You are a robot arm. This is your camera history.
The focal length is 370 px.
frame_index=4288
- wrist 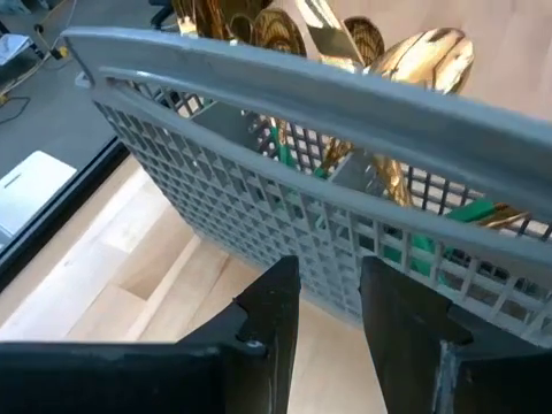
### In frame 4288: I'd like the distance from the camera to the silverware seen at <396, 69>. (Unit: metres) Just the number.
0.173

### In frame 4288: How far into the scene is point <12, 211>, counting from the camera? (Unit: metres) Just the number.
1.396

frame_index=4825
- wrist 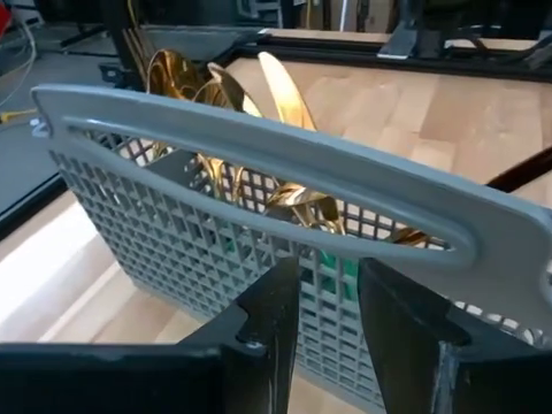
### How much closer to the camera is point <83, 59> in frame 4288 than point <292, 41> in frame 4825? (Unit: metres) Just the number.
0.586

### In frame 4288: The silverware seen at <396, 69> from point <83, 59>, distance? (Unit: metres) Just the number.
0.147

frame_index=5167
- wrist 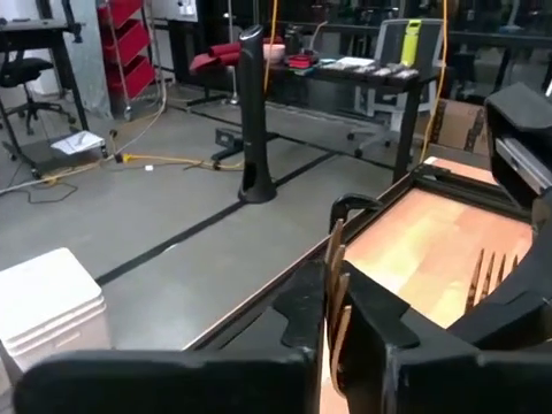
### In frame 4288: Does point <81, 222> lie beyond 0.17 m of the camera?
yes

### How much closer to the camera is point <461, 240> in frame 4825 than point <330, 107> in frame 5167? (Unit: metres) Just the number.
3.796

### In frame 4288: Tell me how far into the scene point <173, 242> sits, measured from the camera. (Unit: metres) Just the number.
0.341

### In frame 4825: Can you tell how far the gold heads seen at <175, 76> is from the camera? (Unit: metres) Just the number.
0.241

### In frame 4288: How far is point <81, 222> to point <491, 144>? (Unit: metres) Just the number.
0.392

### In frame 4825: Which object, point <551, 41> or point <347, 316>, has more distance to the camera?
point <551, 41>

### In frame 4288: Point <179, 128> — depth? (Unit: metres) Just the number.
0.176

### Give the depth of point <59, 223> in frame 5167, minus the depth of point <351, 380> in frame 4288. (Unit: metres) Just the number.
2.103

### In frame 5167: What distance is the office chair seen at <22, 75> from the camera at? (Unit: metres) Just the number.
3.190

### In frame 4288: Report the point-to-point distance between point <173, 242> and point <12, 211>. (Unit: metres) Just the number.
1.380

